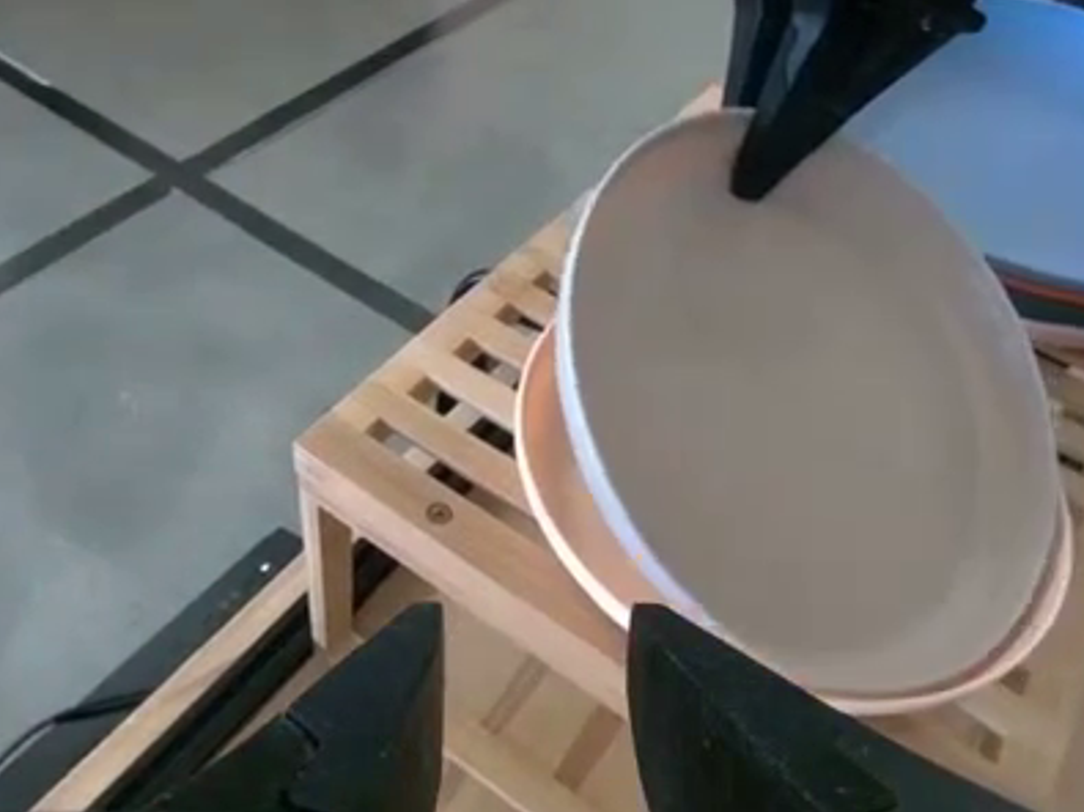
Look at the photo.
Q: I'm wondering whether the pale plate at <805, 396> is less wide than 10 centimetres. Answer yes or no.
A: No.
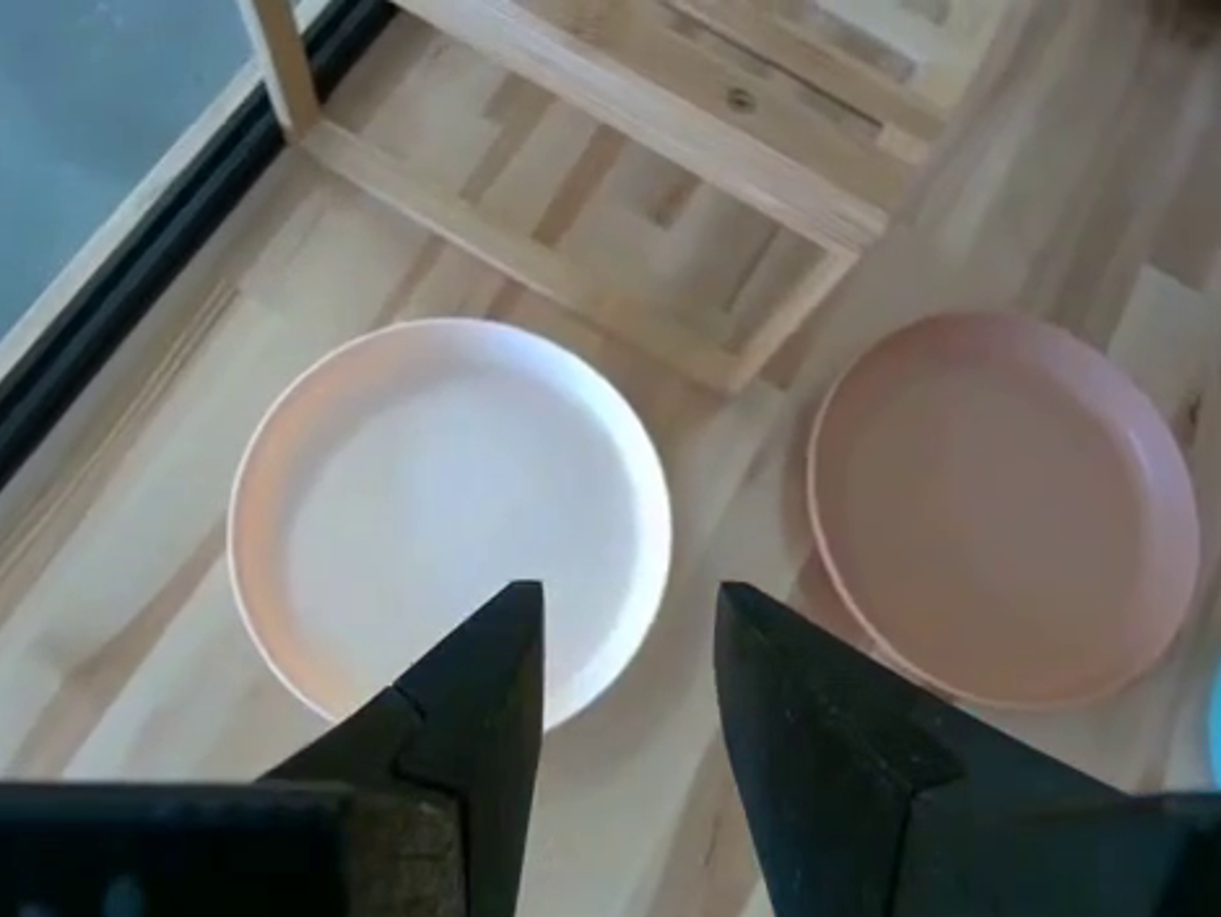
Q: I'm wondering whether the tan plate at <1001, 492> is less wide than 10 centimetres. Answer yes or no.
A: No.
